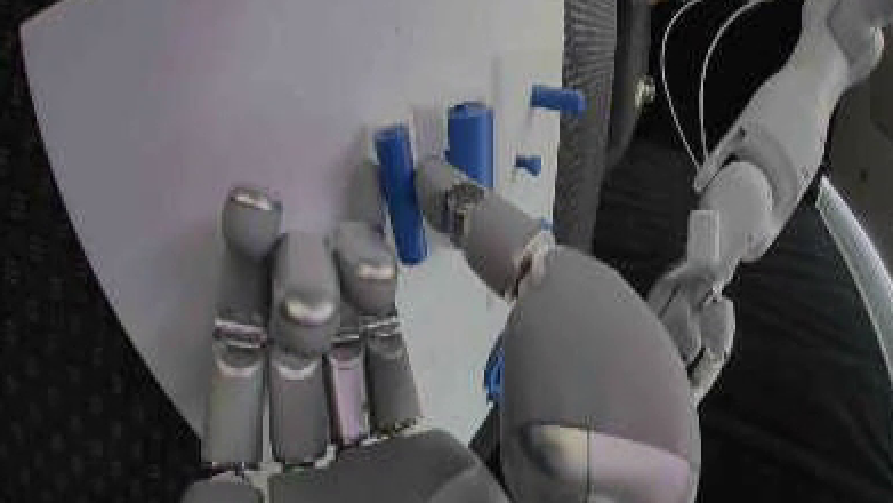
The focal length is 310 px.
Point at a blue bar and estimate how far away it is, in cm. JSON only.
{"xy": [405, 193], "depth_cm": 13.9}
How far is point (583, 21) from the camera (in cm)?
34.0
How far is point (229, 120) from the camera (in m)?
0.090
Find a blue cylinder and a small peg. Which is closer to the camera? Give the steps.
Blue cylinder: at (471, 145), depth ≈ 14.9 cm
Small peg: at (551, 97), depth ≈ 22.6 cm
Depths: 14.9 < 22.6
Answer: blue cylinder
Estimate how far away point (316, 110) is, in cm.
11.5
